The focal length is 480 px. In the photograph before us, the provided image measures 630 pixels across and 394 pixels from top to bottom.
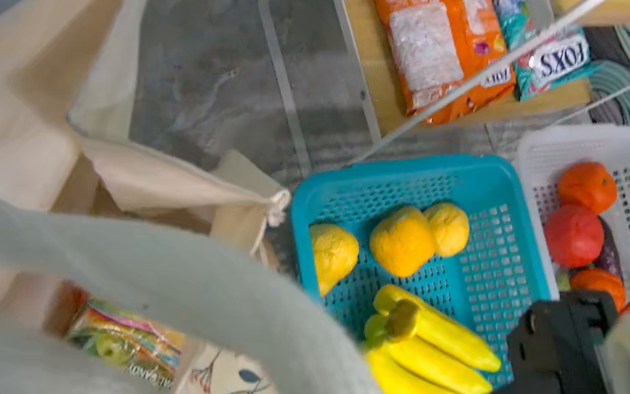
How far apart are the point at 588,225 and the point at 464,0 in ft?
1.166

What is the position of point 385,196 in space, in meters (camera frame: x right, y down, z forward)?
(0.073, 0.000, 0.478)

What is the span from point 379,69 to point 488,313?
0.985 feet

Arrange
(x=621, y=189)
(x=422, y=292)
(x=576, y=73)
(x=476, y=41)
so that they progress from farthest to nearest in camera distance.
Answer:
(x=621, y=189)
(x=422, y=292)
(x=576, y=73)
(x=476, y=41)

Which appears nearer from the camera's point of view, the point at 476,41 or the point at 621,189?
the point at 476,41

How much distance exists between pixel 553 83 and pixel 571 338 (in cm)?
36.8

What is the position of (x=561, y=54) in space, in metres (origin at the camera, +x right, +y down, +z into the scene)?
(0.244, -0.131, 0.435)

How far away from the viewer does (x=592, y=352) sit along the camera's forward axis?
138mm

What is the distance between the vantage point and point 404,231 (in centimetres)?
47.3

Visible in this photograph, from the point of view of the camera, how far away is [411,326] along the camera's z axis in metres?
0.389

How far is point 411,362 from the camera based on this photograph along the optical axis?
46.6 cm

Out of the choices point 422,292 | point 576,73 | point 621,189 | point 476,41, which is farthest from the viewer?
point 621,189

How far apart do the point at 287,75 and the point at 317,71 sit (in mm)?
37

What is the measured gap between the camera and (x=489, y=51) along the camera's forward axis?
395mm

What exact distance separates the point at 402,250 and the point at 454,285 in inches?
4.42

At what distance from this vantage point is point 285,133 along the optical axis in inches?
20.27

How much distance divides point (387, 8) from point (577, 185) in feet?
1.356

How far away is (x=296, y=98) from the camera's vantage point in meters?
0.528

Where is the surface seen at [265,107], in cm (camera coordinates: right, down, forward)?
(-4.8, -8.8, 51.2)

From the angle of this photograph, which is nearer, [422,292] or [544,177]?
[422,292]

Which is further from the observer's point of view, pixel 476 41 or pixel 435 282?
pixel 435 282

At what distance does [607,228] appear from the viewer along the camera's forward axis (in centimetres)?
62.2

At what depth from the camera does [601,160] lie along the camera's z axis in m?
0.629
